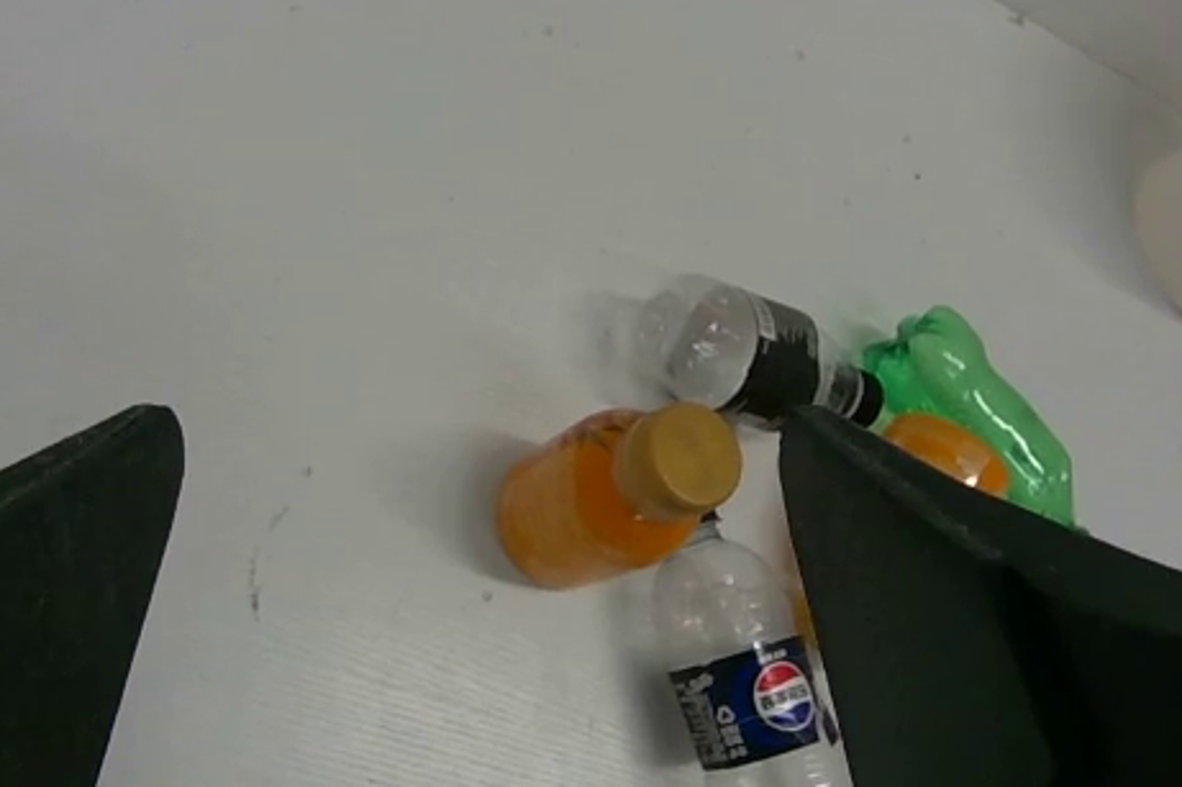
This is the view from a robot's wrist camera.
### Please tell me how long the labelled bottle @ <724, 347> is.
It's 13 centimetres long.

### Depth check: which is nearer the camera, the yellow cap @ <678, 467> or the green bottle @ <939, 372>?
Pretty sure it's the yellow cap.

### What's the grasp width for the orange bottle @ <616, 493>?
Approximately 6 centimetres.

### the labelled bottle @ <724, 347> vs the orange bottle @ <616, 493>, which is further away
The labelled bottle.

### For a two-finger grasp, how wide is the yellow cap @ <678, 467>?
It's about 4 centimetres across.

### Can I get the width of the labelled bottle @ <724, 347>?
Around 6 centimetres across.

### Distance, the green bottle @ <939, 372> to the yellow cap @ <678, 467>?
I'd say 24 centimetres.

